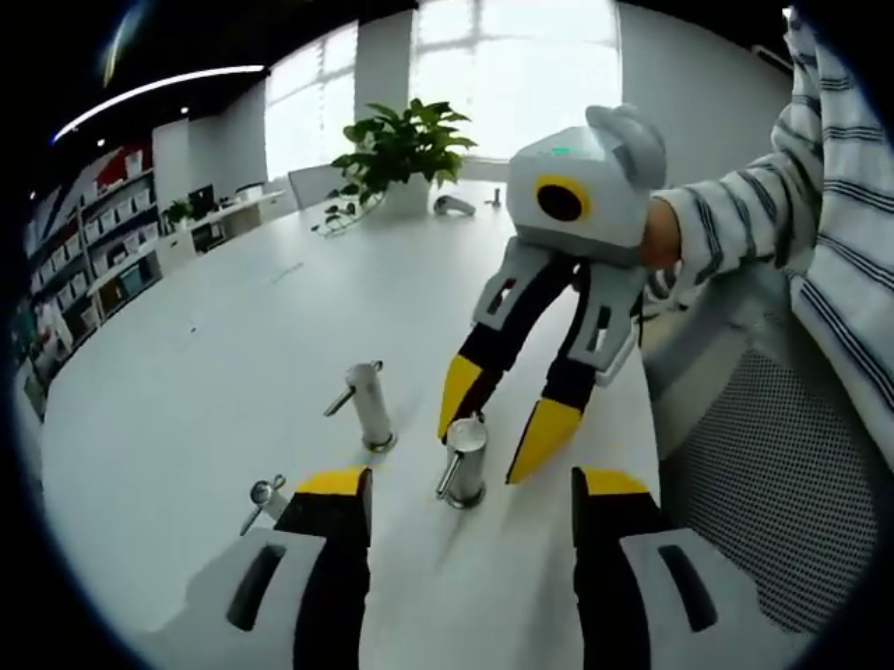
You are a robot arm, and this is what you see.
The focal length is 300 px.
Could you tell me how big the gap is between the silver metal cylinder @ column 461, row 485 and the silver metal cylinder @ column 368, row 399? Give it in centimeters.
5.3 cm
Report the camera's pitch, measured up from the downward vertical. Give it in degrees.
55°
